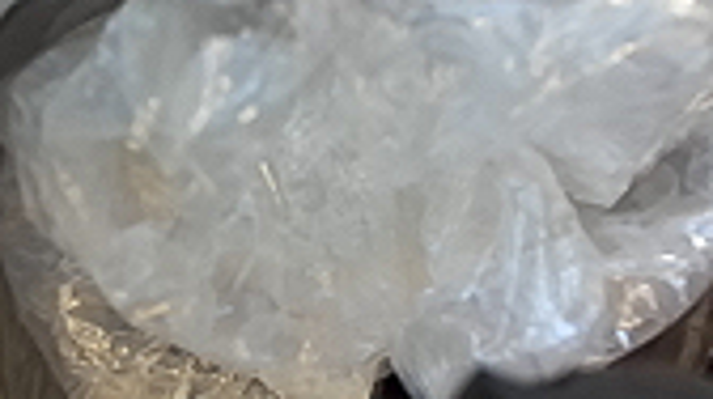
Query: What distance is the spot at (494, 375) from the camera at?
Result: About 0.076 metres from the camera.
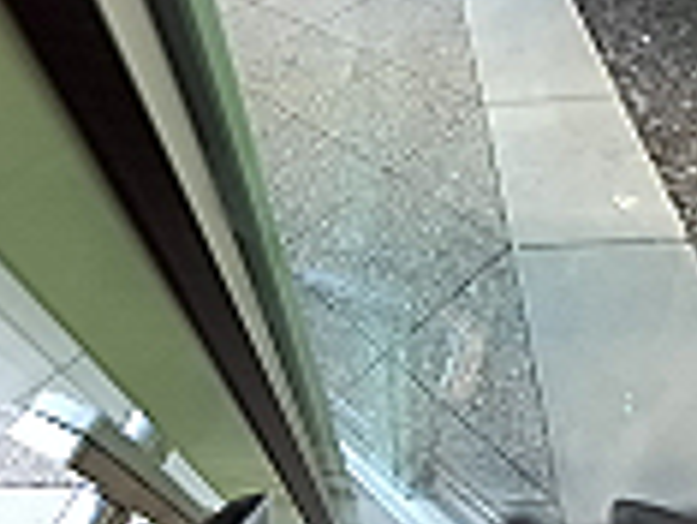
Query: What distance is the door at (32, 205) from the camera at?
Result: About 0.167 metres from the camera.
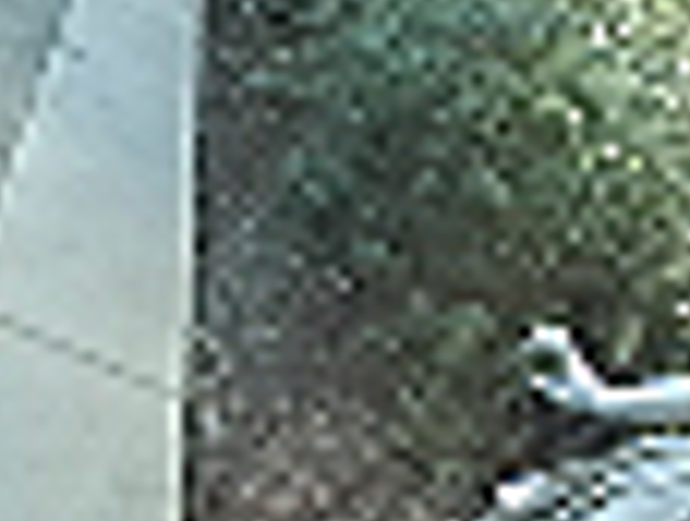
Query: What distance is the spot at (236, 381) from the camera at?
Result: About 2.035 metres from the camera.
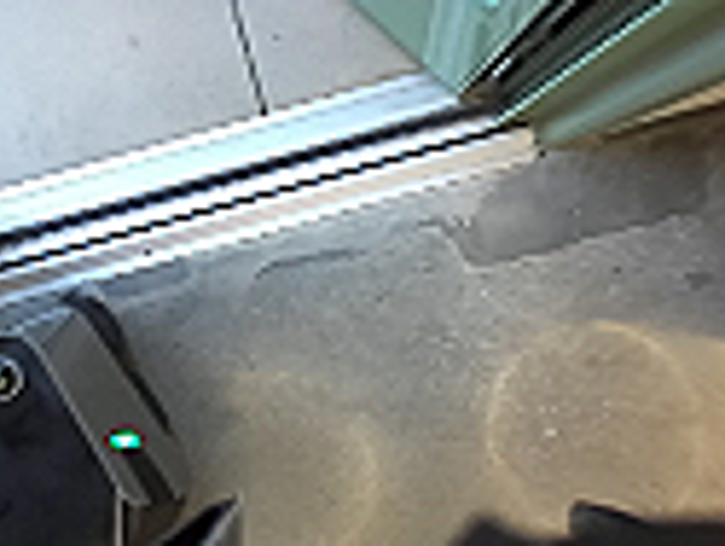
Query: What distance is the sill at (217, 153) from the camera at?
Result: About 0.877 metres from the camera.
